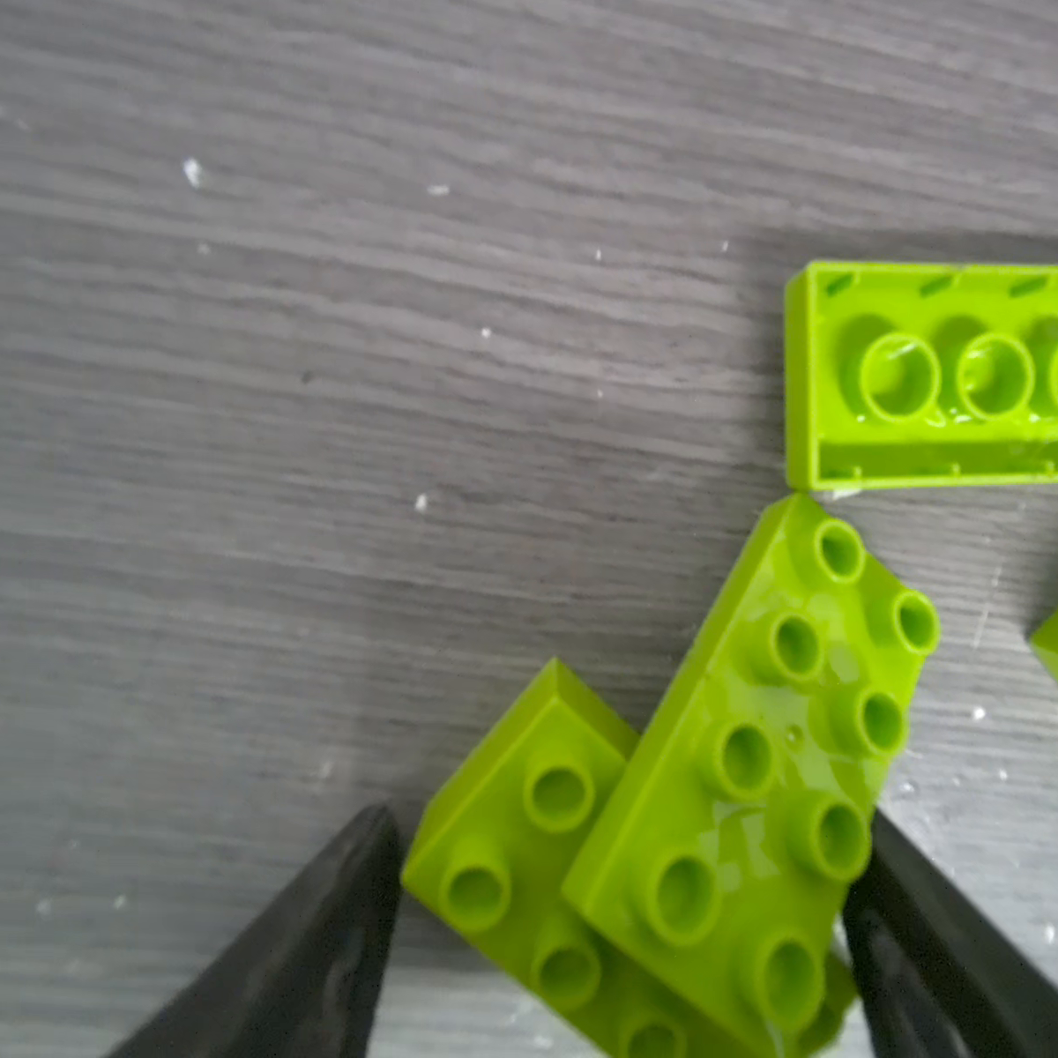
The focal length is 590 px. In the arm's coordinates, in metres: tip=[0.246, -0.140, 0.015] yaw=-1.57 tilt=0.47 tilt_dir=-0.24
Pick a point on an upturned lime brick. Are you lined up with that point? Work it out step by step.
Upturned lime brick: pixel (989, 376)
Where the gripper would land: (600, 821)
Error right in the picture ≈ 0.064 m
Error up in the picture ≈ 0.071 m
Picture right, in the arm's axes = (cos(yaw), sin(yaw)) = (cos(-1.57), sin(-1.57)) = (0.001, -1.000)
Picture up, in the arm's axes = (-sin(yaw), cos(yaw)) = (1.000, 0.001)
Move = error right × picture right + error up × picture up = 0.064 × (0.001, -1.000) + 0.071 × (1.000, 0.001) = (0.071, -0.064) m
Target = tip + move = (0.246, -0.140) + (0.071, -0.064) = (0.317, -0.204) m
Length of the move = √(0.071² + (-0.064)²) = 0.096 m
Lined up (within 0.02 m)? 0.096 ≥ 0.02, so no
